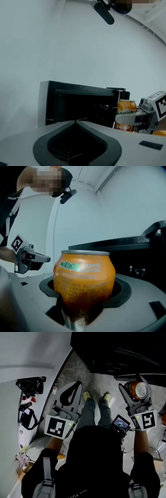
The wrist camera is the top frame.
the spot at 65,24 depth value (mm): 937
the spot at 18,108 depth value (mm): 467
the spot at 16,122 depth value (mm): 435
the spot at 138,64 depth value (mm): 1193
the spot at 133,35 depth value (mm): 1189
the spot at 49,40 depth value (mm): 890
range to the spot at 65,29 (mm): 938
